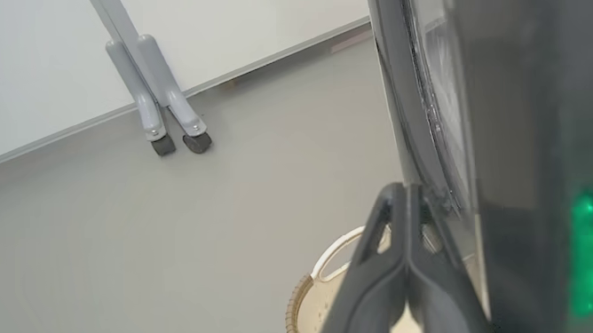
the spot at pixel x=144, y=198 z-depth: 35.2 in
the spot at pixel x=339, y=116 z-depth: 35.7 in
the spot at pixel x=54, y=294 z-depth: 30.0 in
the spot at pixel x=189, y=44 z-depth: 39.4 in
the spot at pixel x=322, y=114 z-depth: 36.7 in
